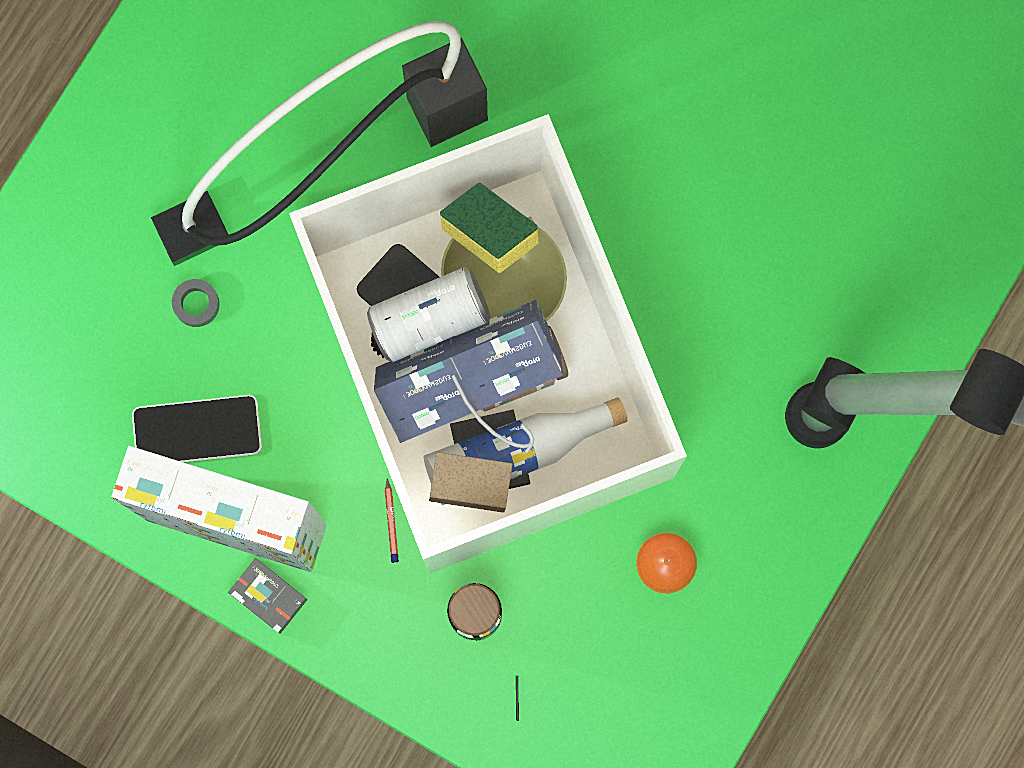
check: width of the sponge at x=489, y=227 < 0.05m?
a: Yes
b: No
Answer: b: No
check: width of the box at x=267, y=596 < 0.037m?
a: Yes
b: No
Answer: b: No
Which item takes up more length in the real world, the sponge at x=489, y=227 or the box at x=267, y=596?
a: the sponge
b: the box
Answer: a: the sponge
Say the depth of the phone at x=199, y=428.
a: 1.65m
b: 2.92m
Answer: b: 2.92m
